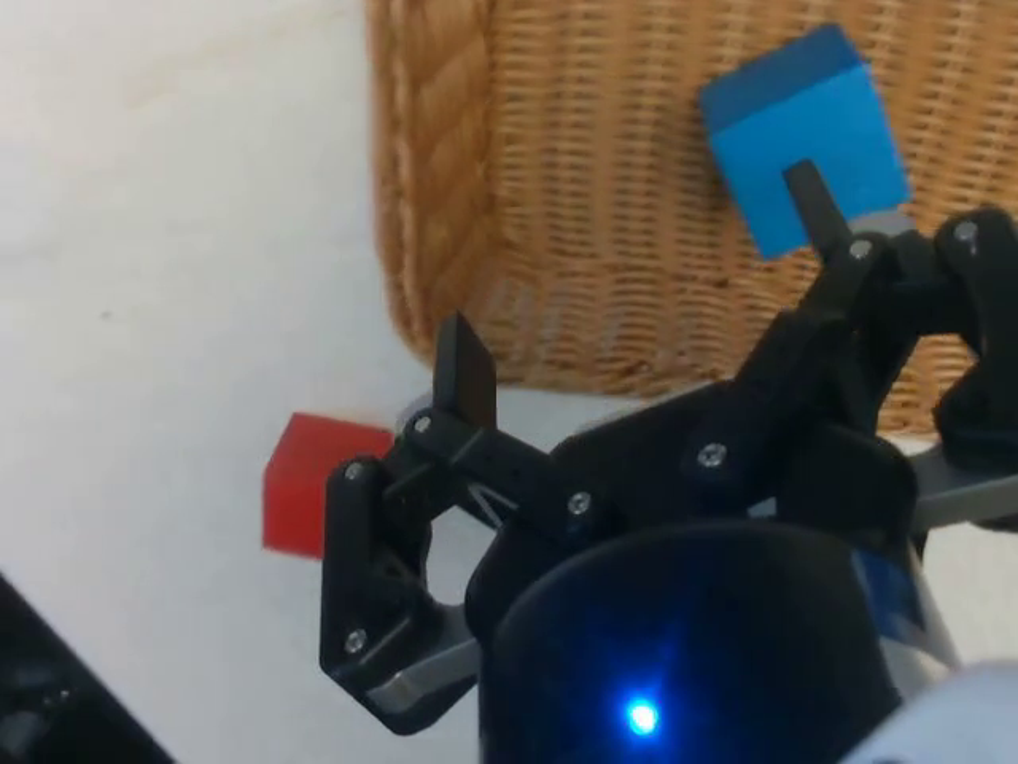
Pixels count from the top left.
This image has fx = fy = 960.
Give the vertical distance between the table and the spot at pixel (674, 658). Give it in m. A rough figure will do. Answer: 0.30 m
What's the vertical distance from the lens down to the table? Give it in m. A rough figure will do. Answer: 0.37 m
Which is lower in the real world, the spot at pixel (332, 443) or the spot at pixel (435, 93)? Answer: the spot at pixel (332, 443)
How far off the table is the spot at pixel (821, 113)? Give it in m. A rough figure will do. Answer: 0.07 m
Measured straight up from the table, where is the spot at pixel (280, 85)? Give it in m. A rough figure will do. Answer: 0.00 m
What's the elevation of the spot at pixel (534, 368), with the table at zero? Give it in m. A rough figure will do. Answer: 0.05 m
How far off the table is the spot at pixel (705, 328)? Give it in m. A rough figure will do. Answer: 0.03 m
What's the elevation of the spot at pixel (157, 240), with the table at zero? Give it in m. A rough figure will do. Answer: 0.00 m
